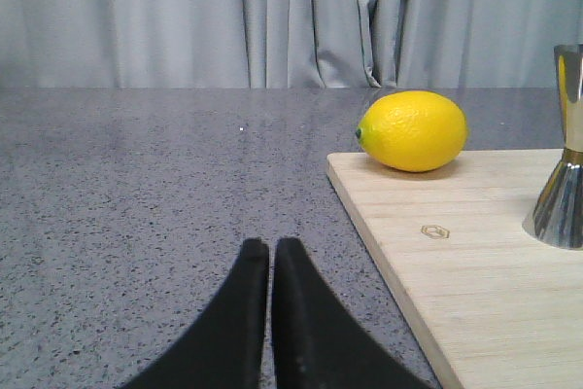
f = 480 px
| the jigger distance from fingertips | 24.2 cm |
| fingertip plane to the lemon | 23.4 cm |
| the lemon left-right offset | right 10.6 cm |
